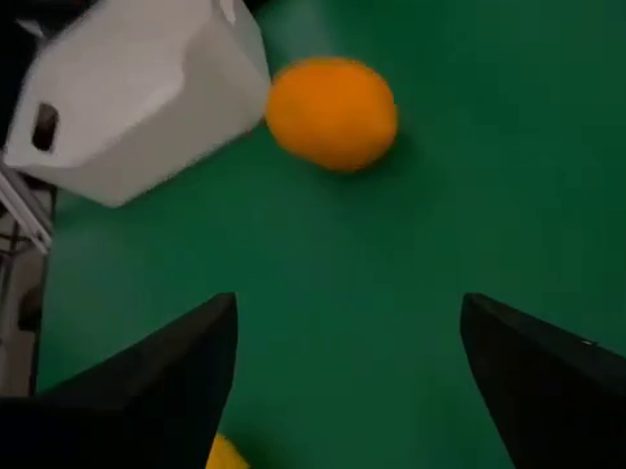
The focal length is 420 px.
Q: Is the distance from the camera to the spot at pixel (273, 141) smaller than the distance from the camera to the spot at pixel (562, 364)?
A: no
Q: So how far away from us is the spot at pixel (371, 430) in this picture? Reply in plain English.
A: It's 188 millimetres away.
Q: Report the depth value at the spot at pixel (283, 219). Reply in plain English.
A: Somewhere near 264 millimetres.
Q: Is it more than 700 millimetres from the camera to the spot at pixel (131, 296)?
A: no
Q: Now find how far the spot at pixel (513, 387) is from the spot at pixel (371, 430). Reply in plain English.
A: roughly 119 millimetres
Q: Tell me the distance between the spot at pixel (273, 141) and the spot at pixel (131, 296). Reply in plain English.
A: Estimated: 154 millimetres.
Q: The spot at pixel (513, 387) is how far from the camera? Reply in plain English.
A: About 84 millimetres.
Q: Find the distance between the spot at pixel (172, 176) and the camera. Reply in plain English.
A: Maybe 342 millimetres.
